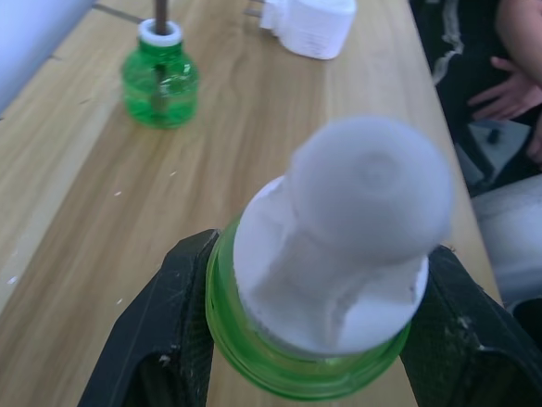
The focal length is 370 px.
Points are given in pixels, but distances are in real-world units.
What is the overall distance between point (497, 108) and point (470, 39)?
0.529 ft

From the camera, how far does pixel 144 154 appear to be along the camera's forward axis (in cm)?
20.2

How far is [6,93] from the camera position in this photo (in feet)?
0.679

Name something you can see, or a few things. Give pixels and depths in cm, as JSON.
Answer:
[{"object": "green liquid bottle", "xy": [331, 266], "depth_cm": 5.3}, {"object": "white mosquito repellent heater", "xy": [309, 17], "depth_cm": 28.7}]

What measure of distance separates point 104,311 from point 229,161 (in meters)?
0.107

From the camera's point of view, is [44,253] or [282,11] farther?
[282,11]

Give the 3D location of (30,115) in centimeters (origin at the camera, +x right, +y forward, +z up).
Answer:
(-13.3, 20.0, 4.9)

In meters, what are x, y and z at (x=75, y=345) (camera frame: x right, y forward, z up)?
(-0.074, 0.136, -0.054)

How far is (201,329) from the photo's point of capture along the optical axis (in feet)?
0.222

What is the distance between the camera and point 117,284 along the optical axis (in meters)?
0.155

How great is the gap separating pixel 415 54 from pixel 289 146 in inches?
8.68

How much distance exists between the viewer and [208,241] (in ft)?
0.255

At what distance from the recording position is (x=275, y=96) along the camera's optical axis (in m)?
0.269

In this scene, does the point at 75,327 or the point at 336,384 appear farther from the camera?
the point at 75,327

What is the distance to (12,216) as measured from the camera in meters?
0.161

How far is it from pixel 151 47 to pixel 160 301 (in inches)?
6.75

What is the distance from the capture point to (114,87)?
0.749 ft

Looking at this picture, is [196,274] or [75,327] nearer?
[196,274]
